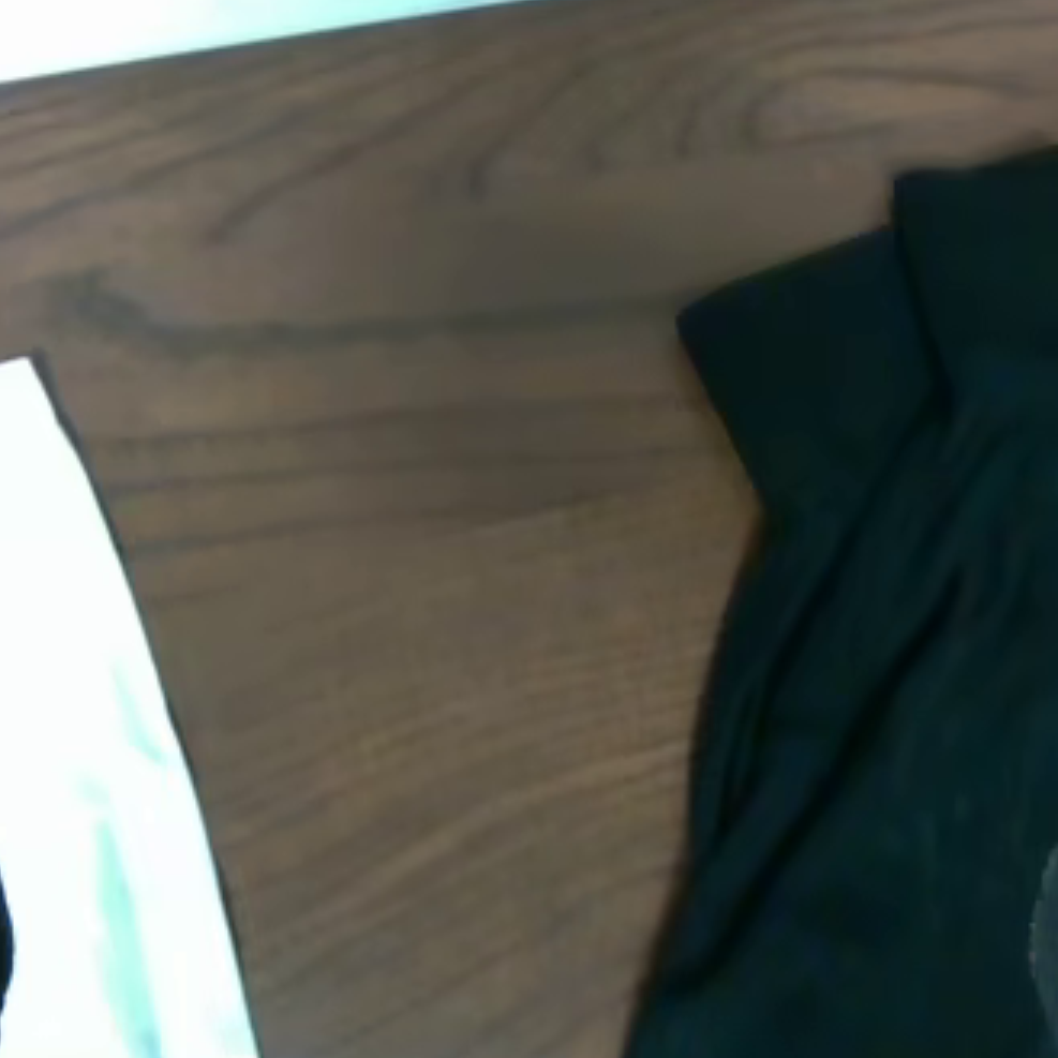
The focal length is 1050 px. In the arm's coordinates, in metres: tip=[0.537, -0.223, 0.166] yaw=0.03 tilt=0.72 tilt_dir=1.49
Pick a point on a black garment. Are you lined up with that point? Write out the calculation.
Black garment: pixel (1004, 619)
Where the gripper would land if it went straight down: (445, 881)
Error right in the image ≈ 0.151 m
Error up in the image ≈ 0.070 m
Image right, in the arm's axes = (cos(yaw), sin(yaw)) = (cos(0.03), sin(0.03)) = (1.000, 0.030)
Image up, in the arm's axes = (-sin(yaw), cos(yaw)) = (-0.030, 1.000)
Move = error right · image right + error up · image up = 0.151 · (1.000, 0.030) + 0.070 · (-0.030, 1.000) = (0.149, 0.075) m
Target = tip + move = (0.537, -0.223) + (0.149, 0.075) = (0.686, -0.148) m
Distance to move = √(0.149² + 0.075²) = 0.167 m
Lined up (within 0.02 m)? 0.167 ≥ 0.02, so no
